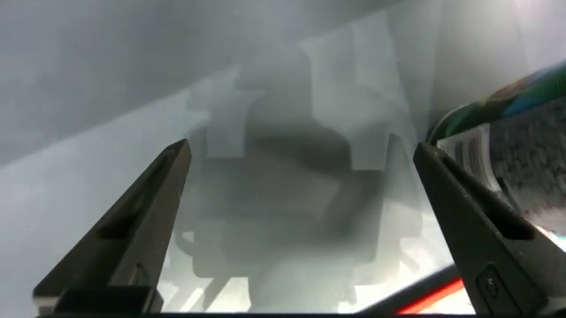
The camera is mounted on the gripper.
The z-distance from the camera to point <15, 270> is 0.133m.
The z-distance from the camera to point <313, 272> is 0.134m.
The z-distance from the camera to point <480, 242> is 0.082m.
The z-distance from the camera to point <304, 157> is 0.143m.
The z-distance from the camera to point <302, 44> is 0.151m.
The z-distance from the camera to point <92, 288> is 0.061m.
